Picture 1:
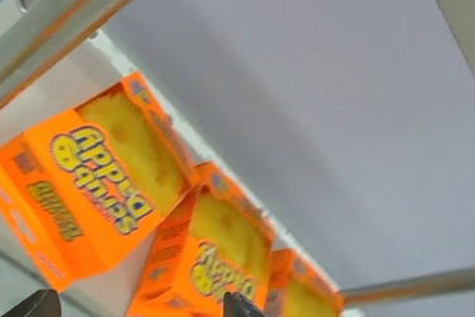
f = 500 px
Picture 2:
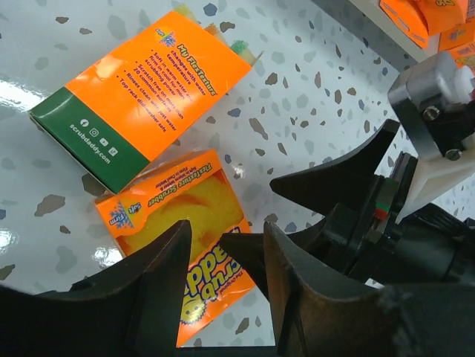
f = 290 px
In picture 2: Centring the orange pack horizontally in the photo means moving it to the right.
